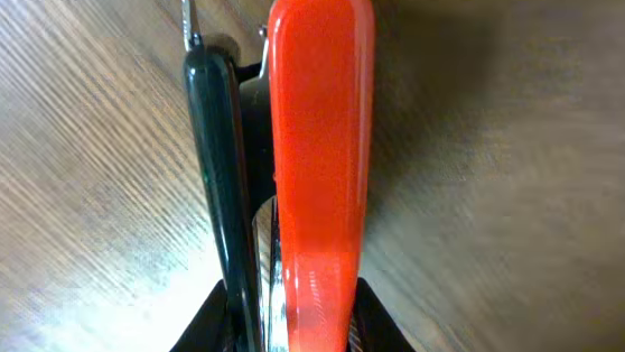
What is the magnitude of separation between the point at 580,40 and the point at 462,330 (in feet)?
0.300

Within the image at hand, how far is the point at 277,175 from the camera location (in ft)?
0.201

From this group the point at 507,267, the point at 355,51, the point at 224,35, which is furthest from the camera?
the point at 507,267

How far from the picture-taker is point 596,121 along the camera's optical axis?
0.089 meters

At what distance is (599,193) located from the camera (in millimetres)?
98

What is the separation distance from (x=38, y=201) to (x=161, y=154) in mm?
42

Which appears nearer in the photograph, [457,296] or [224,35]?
[224,35]

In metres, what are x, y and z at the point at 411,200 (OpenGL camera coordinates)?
(0.027, -0.006, -0.100)

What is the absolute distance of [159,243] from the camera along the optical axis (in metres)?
0.107

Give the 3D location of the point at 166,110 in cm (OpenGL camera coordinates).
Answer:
(-3.6, 1.6, -8.8)

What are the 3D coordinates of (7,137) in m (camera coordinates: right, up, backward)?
(-0.081, 0.010, -0.092)

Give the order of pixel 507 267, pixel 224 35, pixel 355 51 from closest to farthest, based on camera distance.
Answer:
1. pixel 355 51
2. pixel 224 35
3. pixel 507 267

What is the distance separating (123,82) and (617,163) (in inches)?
4.90

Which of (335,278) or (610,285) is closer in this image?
(335,278)

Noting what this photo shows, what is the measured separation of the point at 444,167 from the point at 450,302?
0.159ft

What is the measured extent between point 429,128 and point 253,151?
46mm

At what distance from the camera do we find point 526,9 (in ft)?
0.254

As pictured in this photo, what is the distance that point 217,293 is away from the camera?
0.268ft

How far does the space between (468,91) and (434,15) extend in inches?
0.77

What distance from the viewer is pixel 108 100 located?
87mm

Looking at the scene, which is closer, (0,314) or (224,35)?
(224,35)

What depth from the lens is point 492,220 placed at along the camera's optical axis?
0.103 metres

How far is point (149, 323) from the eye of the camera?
123 millimetres
